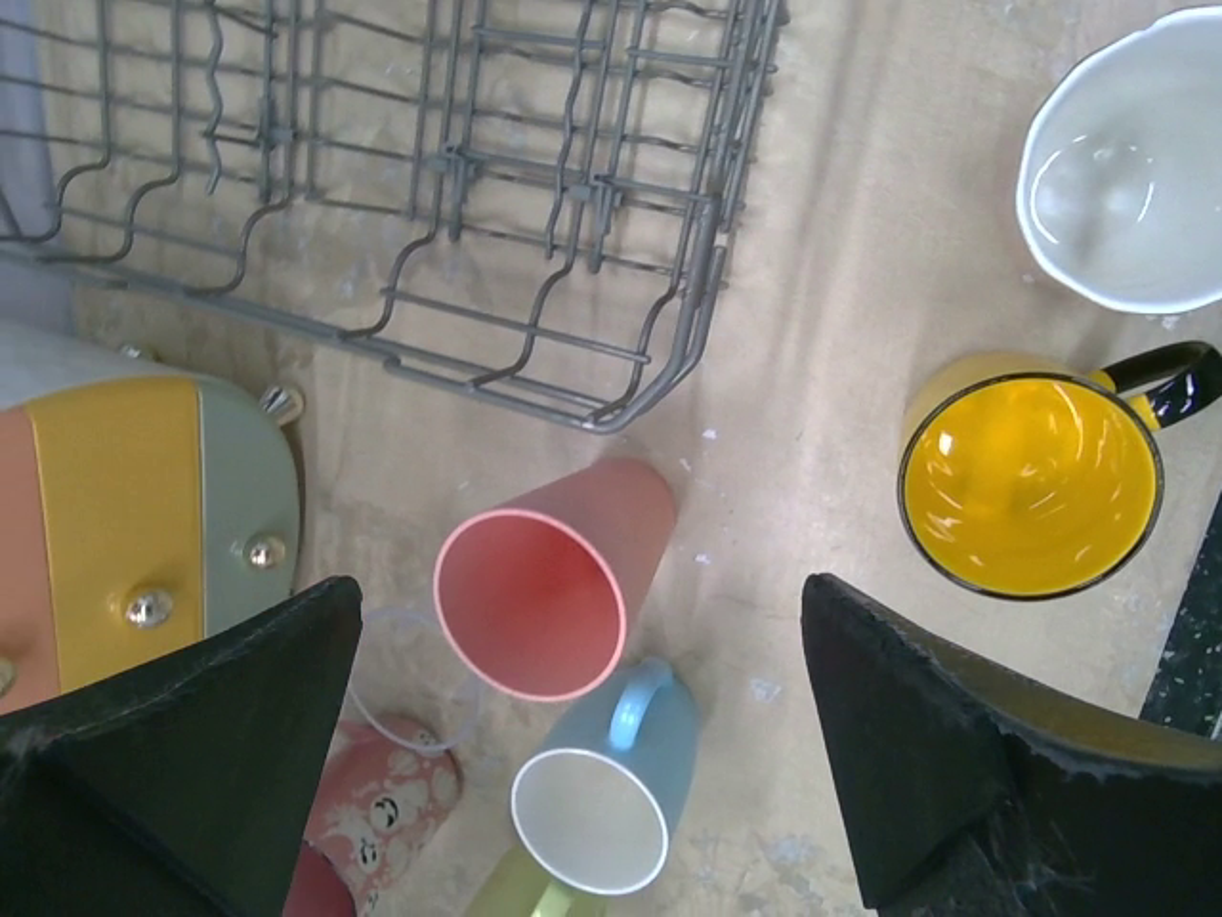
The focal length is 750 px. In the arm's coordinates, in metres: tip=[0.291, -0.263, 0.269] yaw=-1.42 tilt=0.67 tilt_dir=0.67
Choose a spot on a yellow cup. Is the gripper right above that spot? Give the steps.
Yellow cup: pixel (1028, 467)
Going straight down, the gripper lands at: (784, 395)
Offset right in the picture ≈ 0.114 m
Offset up in the picture ≈ -0.026 m
Picture right, in the arm's axes = (cos(yaw), sin(yaw)) = (cos(-1.42), sin(-1.42)) = (0.150, -0.989)
Picture up, in the arm's axes = (-sin(yaw), cos(yaw)) = (0.989, 0.150)
Move = offset right × picture right + offset up × picture up = 0.114 × (0.150, -0.989) + (-0.026) × (0.989, 0.150) = (-0.009, -0.117) m
New position = tip + move = (0.291, -0.263) + (-0.009, -0.117) = (0.282, -0.380) m
Length of the move = √((-0.009)² + (-0.117)²) = 0.117 m
Lined up (within 0.02 m)? 0.117 ≥ 0.02, so no
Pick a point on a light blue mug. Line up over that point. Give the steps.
Light blue mug: pixel (600, 793)
Going straight down, the gripper lands at: (784, 395)
Offset right in the picture ≈ -0.083 m
Offset up in the picture ≈ -0.227 m
Picture right, in the arm's axes = (cos(yaw), sin(yaw)) = (cos(-1.42), sin(-1.42)) = (0.150, -0.989)
Picture up, in the arm's axes = (-sin(yaw), cos(yaw)) = (0.989, 0.150)
Move = offset right × picture right + offset up × picture up = -0.083 × (0.150, -0.989) + (-0.227) × (0.989, 0.150) = (-0.237, 0.048) m
New position = tip + move = (0.291, -0.263) + (-0.237, 0.048) = (0.054, -0.215) m
Length of the move = √((-0.237)² + 0.048²) = 0.242 m
Lined up to begin with (within 0.02 m)? 0.242 ≥ 0.02, so no
